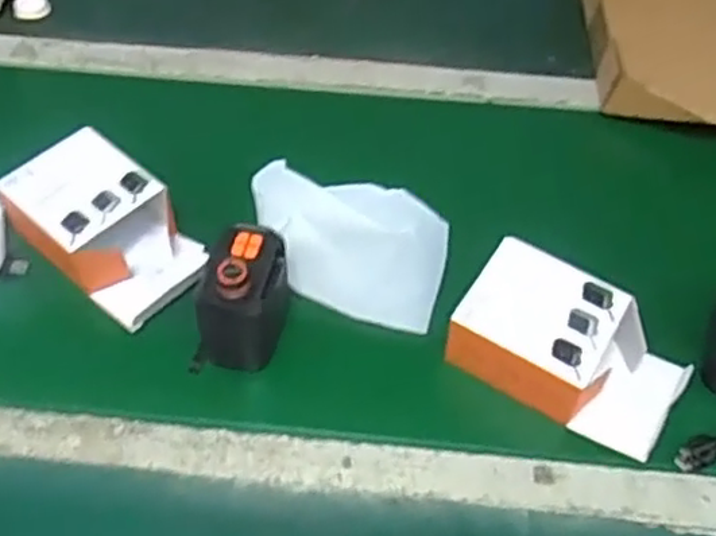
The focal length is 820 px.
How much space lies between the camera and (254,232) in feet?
2.085

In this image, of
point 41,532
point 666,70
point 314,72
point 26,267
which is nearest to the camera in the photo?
point 41,532

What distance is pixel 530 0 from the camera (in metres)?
0.946

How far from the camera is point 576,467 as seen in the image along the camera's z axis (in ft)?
2.019

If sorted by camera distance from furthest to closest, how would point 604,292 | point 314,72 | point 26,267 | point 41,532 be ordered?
1. point 314,72
2. point 26,267
3. point 604,292
4. point 41,532

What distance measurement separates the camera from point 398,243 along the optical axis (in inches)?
27.58

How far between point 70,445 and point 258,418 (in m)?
0.152

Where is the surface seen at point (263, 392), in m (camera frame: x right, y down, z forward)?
(-0.079, 0.105, 0.693)

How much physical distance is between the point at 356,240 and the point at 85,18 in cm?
45.5

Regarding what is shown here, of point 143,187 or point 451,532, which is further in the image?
point 143,187

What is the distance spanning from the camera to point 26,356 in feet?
2.297

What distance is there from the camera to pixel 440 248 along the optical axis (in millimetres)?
695

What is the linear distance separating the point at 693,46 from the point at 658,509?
24.80 inches

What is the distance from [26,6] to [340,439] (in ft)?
2.047

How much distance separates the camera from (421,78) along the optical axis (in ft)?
2.833

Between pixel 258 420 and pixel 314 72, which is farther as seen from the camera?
pixel 314 72

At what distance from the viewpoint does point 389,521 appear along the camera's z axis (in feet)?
1.889

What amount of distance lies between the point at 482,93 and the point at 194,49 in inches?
12.45

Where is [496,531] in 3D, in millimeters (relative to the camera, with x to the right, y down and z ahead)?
(97, 184, 581)

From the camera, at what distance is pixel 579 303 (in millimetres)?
637

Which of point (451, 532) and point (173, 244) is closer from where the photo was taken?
point (451, 532)

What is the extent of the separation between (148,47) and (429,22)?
0.313 meters

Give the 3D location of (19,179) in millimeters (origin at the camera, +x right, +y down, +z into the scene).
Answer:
(-288, -75, 694)
